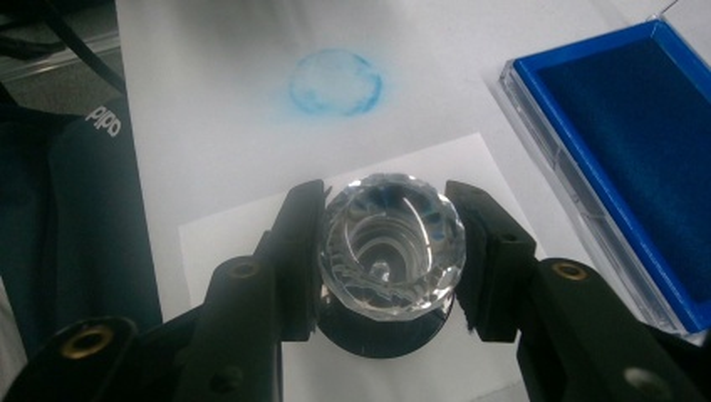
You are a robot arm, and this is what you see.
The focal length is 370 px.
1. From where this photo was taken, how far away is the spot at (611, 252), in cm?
15.1 cm
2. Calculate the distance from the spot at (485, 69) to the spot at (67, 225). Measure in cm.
25.3 cm
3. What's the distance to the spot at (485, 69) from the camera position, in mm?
194 mm
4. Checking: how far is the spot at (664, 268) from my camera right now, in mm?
137 mm
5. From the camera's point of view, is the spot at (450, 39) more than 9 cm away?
yep
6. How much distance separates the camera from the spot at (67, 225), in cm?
21.2 cm
